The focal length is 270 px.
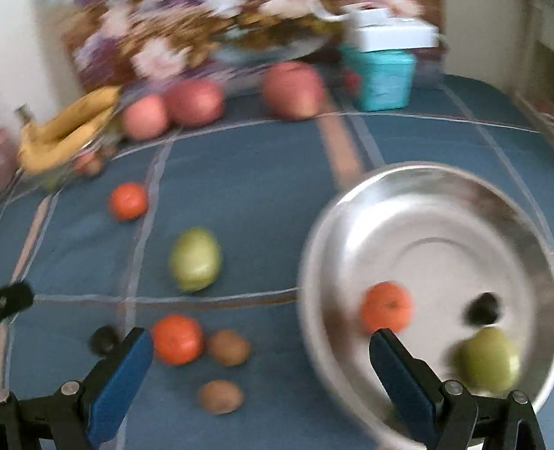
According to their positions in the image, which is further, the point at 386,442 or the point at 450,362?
the point at 450,362

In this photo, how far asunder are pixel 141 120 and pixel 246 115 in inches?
5.52

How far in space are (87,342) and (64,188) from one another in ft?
0.861

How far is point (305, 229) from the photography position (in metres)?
0.222

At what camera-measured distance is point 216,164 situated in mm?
282

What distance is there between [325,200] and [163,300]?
0.161 metres

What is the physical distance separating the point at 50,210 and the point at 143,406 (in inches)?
12.56

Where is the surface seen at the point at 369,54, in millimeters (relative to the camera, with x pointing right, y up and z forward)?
(109, 199, 258)

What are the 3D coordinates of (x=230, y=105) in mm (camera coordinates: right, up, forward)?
(-64, 172, 361)

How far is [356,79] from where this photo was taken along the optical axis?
29.7 cm

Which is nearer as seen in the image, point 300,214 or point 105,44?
point 300,214

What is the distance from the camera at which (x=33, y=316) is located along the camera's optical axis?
0.659 feet

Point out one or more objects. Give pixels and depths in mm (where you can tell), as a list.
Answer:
- green mango (487, 361)
- black fruit (104, 340): 168 mm
- steel bowl (439, 198): 217 mm

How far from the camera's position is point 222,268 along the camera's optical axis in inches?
8.34

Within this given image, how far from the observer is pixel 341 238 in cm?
19.8

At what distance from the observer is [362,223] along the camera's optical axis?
0.691 feet

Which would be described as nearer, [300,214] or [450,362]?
[450,362]

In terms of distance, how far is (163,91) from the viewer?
35.3cm
